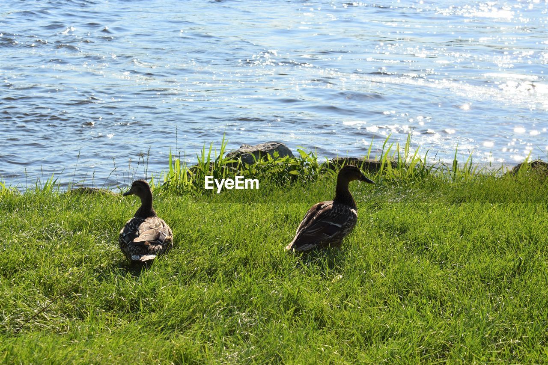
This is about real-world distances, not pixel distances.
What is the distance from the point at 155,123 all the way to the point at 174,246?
7.48 m

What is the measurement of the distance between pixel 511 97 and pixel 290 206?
413 inches

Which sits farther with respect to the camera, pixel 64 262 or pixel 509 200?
pixel 509 200

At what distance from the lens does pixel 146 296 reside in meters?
4.74

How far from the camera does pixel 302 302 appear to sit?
4.75 m

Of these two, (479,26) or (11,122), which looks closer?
(11,122)

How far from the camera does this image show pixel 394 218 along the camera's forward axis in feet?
21.2

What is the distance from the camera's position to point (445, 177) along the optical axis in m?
8.18

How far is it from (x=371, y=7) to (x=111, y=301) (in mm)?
26355

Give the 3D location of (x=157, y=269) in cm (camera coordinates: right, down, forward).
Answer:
(-100, 75, 511)

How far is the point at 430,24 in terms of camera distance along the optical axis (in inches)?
979

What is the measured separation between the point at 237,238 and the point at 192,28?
18361mm

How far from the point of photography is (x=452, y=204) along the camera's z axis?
7273mm

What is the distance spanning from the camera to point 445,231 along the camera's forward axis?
6.21 meters

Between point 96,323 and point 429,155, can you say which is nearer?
point 96,323

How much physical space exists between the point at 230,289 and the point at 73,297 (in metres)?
1.25

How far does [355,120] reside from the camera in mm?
13406

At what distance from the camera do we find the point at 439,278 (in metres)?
5.21

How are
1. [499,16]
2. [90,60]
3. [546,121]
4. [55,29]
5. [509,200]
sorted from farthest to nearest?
1. [499,16]
2. [55,29]
3. [90,60]
4. [546,121]
5. [509,200]

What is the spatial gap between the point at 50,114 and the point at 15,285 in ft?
30.0

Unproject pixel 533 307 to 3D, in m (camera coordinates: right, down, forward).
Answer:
(2.07, 0.99, 4.74)

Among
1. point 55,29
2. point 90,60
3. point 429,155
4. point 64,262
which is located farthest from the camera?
point 55,29

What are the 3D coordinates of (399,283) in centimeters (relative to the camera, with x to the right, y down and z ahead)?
(107, 87, 508)
